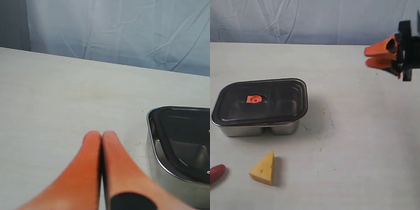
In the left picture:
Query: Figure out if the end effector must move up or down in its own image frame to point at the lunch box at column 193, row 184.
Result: Down.
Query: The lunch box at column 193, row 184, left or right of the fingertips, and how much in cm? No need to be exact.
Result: Right: 11 centimeters.
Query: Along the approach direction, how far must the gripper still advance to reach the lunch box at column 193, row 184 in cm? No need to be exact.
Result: 11 centimeters.
